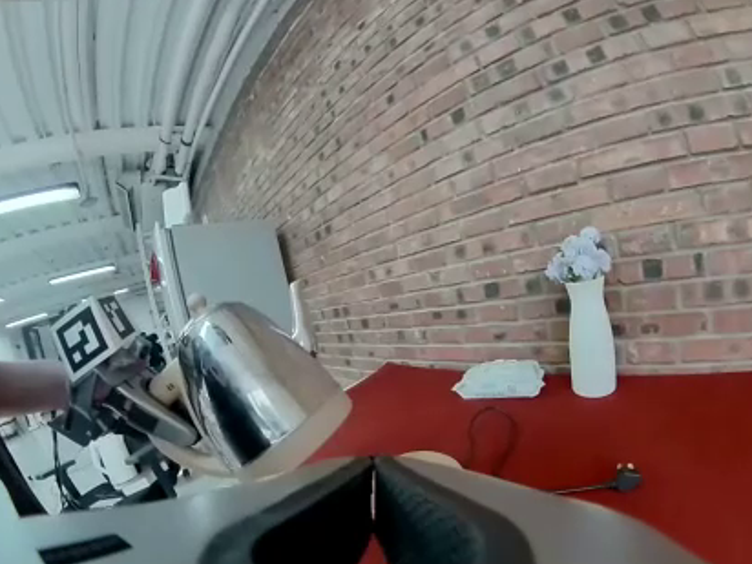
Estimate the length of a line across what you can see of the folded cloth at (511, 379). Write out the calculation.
True size ≈ 19.3 cm
Endpoints: (460, 379), (543, 379)
Size in the image = 543 - 460 = 83 px
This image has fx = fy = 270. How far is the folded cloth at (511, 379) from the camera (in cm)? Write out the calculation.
Distance from the camera = focal length × true size / size in the image = 270 × 19.3 / 83 = 62.8 cm
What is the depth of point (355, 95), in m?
0.834
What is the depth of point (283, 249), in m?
1.454
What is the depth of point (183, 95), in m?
1.427
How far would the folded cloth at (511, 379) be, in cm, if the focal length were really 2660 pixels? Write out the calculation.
Distance from the camera = focal length × true size / size in the image = 2660 × 19.3 / 83 = 618.5 cm
